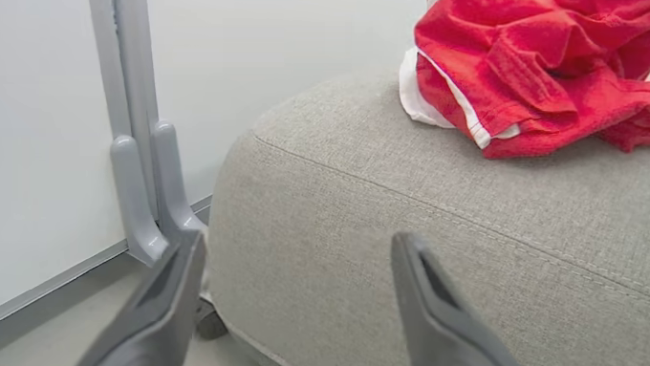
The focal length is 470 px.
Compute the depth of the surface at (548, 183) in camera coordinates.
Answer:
roughly 34.0 cm
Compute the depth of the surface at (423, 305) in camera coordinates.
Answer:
roughly 8.5 cm
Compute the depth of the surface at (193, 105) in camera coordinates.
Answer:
roughly 70.5 cm
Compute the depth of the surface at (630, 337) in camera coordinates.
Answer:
roughly 27.7 cm
